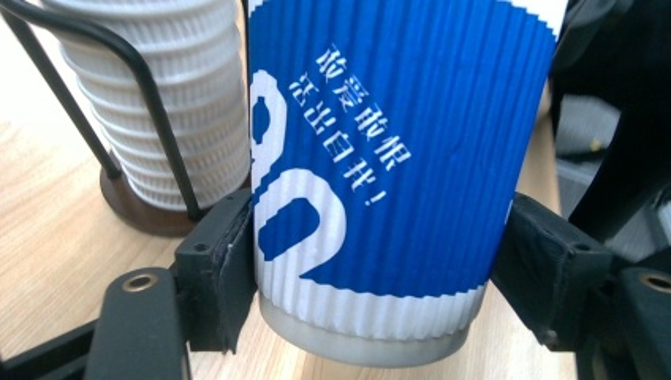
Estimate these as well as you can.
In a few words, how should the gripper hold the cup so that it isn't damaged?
Gently, without squeezing hard.

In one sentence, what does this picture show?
A black gripper holds a ribbed blue and white cup with Chinese writing above a light wooden surface, with a stack of white ribbed items in a dark wire holder to the left.

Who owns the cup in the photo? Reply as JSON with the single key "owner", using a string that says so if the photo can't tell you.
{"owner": "can't tell from the photo"}

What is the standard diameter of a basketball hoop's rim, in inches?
A standard basketball rim is 18 inches in diameter.

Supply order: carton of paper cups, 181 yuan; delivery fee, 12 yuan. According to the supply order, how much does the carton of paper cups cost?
The carton of paper cups costs 181 yuan.

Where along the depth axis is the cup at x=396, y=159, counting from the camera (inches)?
2.2in.

